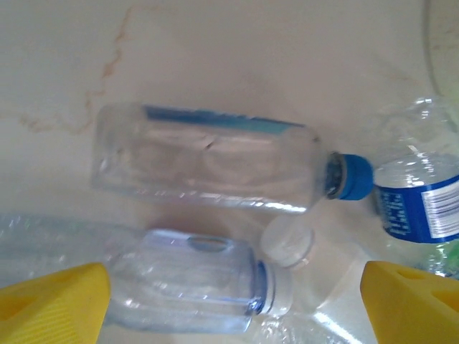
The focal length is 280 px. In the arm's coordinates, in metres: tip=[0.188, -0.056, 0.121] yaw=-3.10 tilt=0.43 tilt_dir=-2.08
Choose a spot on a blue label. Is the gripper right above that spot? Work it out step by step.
Blue label: pixel (421, 214)
Where the gripper would land: (198, 208)
Error right in the picture ≈ 0.134 m
Error up in the picture ≈ -0.001 m
Picture right, in the arm's axes = (cos(yaw), sin(yaw)) = (cos(-3.10), sin(-3.10)) = (-0.999, -0.042)
Picture up, in the arm's axes = (-sin(yaw), cos(yaw)) = (0.042, -0.999)
Move = error right × picture right + error up × picture up = 0.134 × (-0.999, -0.042) + (-0.001) × (0.042, -0.999) = (-0.134, -0.005) m
Target = tip + move = (0.188, -0.056) + (-0.134, -0.005) = (0.054, -0.061) m
Length of the move = √((-0.134)² + (-0.005)²) = 0.134 m
Lined up (within 0.02 m)? 0.134 ≥ 0.02, so no
